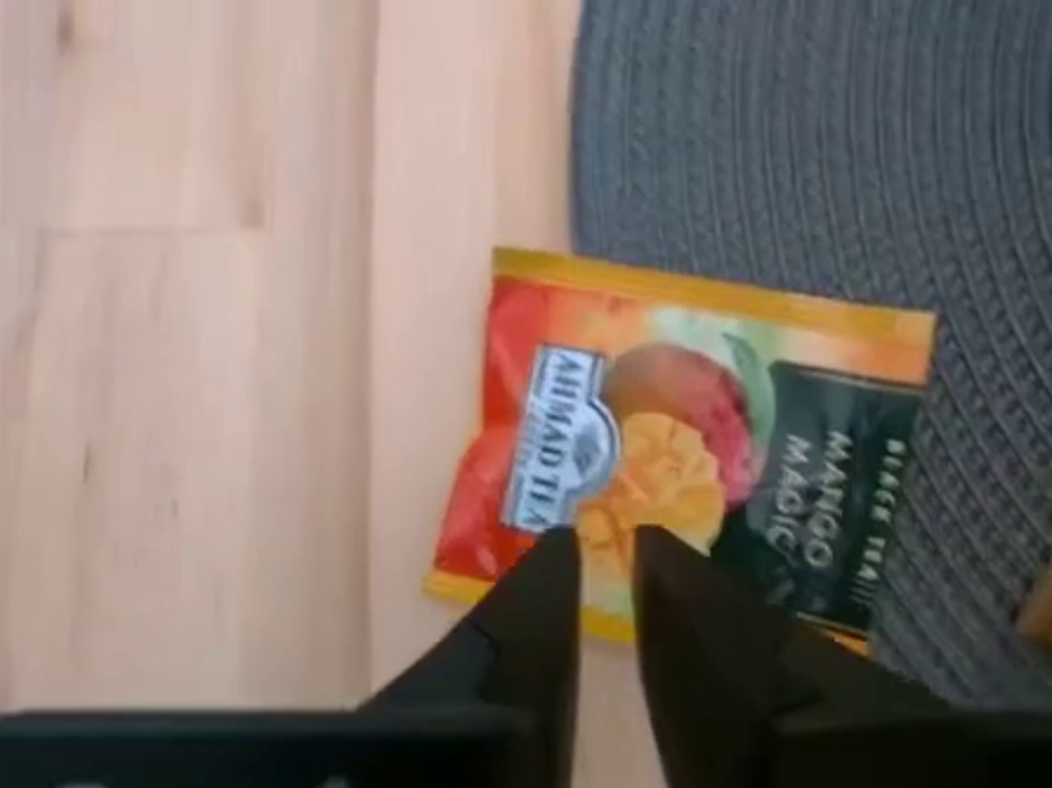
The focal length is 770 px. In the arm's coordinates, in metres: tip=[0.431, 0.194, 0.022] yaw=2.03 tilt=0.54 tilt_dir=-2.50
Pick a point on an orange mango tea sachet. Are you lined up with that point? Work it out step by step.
Orange mango tea sachet: pixel (687, 449)
Spot straight below the gripper: (614, 565)
Gap right in the picture: about 0.013 m
Gap up in the picture: about 0.019 m
Picture right, in the arm's axes = (cos(yaw), sin(yaw)) = (cos(2.03), sin(2.03)) = (-0.443, 0.896)
Picture up, in the arm's axes = (-sin(yaw), cos(yaw)) = (-0.896, -0.443)
Move = gap right * picture right + gap up * picture up = 0.013 * (-0.443, 0.896) + 0.019 * (-0.896, -0.443) = (-0.023, 0.003) m
New position = tip + move = (0.431, 0.194) + (-0.023, 0.003) = (0.408, 0.197) m
Distance to move = sqrt((-0.023)^2 + 0.003^2) = 0.023 m
Lined up (within 0.02 m)? 0.023 >= 0.02, so no
